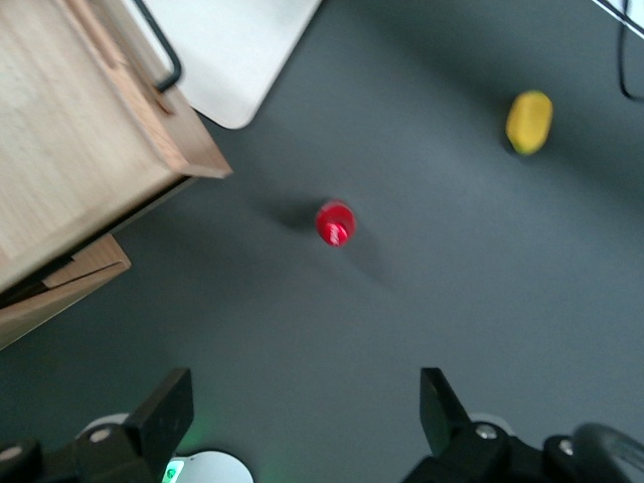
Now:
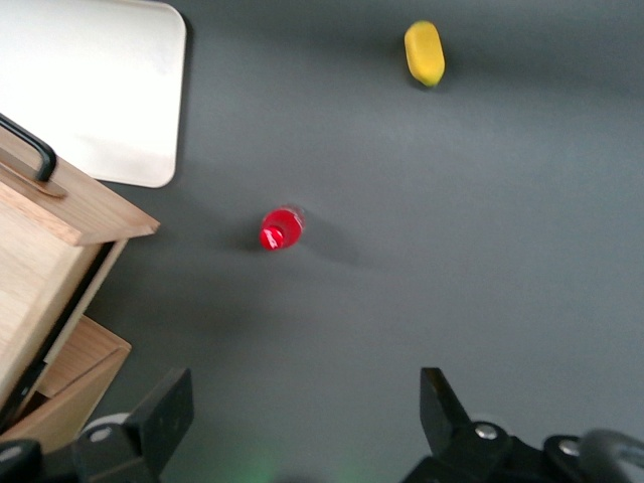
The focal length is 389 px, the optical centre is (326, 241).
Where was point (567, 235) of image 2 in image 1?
[567, 333]
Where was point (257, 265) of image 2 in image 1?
[286, 241]
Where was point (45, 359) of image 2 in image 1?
[74, 256]
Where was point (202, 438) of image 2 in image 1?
[161, 376]
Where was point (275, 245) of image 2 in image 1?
[335, 241]
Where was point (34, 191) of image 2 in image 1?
[152, 99]
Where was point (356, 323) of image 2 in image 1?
[352, 331]
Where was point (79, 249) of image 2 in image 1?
[168, 173]
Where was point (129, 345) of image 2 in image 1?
[129, 262]
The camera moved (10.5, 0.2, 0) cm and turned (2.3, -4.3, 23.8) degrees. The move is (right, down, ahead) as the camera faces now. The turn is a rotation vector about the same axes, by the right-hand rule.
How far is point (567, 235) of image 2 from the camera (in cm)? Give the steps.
Same point in image 1: (567, 333)
Lens distortion: small
Corrected for the turn = (567, 333) rotated by (-2.3, 4.3, -23.8) degrees = (632, 237)
Disparity in x = 632 - 567 = 65 px
Pixels from centre = 632 - 326 = 306 px
Depth = (focal length · move right - pixels from centre · move ahead) / disparity = (389 · 10.5 - 306 · 0) / 65 = (4084.5 - 0) / 65 = 4084.5 / 65 = 62.8 cm
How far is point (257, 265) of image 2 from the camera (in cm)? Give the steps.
Same point in image 1: (286, 241)
Lens distortion: small
Corrected for the turn = (286, 241) rotated by (-2.3, 4.3, -23.8) degrees = (321, 266)
Disparity in x = 321 - 257 = 64 px
Pixels from centre = 321 - 326 = -5 px
Depth = (focal length · move right - pixels from centre · move ahead) / disparity = (389 · 10.5 - (-5) · 0) / 64 = (4084.5 - 0) / 64 = 4084.5 / 64 = 63.8 cm
